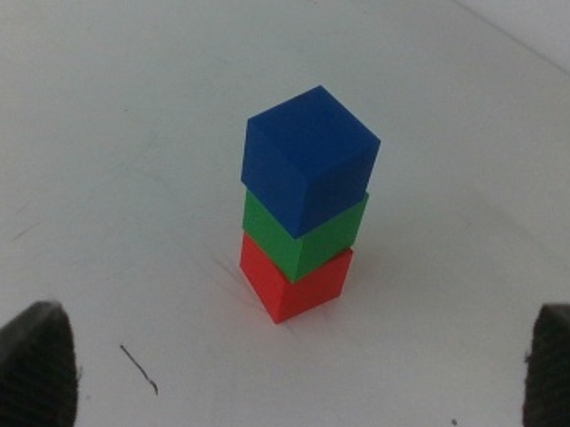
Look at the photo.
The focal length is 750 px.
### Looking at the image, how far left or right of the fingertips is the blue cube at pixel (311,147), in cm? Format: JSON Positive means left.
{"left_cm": -1.7}

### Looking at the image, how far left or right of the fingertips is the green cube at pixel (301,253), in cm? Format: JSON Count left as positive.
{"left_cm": -1.4}

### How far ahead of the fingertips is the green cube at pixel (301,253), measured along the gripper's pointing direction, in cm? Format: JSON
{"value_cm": 27.7}

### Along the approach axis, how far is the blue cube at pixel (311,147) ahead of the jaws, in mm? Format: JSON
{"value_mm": 261}

